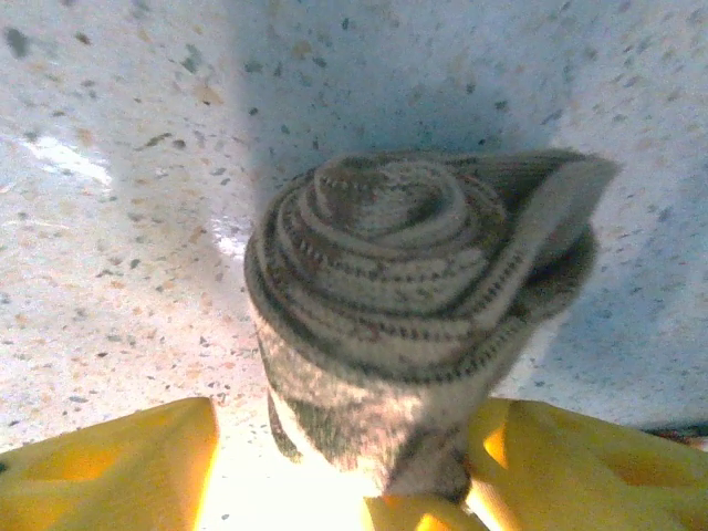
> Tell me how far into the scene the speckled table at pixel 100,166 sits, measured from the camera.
8.4 centimetres
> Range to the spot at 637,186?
11.5 centimetres
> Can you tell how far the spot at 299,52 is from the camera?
7.9 centimetres
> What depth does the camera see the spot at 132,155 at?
8.4 centimetres
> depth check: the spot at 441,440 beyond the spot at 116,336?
no
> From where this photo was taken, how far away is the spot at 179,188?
9.1 centimetres
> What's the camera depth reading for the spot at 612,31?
8.9 centimetres
